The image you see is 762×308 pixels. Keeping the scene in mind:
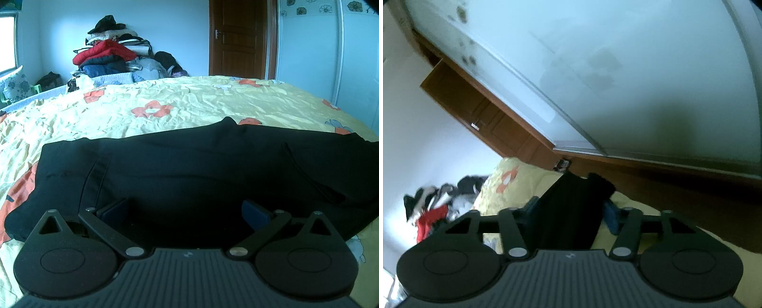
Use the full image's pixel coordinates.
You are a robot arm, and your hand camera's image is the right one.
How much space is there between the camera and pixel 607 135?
0.766 m

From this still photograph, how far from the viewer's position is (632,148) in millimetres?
725

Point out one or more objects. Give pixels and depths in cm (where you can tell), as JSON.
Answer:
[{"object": "pants", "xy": [572, 208]}, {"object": "pale sliding wardrobe panel", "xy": [620, 71], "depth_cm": 38.2}]

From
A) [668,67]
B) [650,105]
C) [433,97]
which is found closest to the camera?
[668,67]

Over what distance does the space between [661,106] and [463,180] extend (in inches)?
97.43

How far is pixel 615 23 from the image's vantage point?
0.855 ft

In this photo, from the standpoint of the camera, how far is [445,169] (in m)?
2.029

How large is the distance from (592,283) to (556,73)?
1.985 ft

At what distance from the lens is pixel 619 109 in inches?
20.91

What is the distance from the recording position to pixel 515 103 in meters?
1.179

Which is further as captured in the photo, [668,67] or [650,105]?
[650,105]

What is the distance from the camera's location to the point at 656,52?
26.8 cm

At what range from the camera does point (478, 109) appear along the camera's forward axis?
212.3cm

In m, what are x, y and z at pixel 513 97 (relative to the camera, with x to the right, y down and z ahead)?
(-0.372, -0.398, 1.050)

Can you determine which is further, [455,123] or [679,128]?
[455,123]

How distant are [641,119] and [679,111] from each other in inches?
5.54

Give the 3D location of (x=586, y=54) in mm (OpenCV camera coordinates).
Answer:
(37, -265, 391)

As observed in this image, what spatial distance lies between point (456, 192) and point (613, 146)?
2072mm
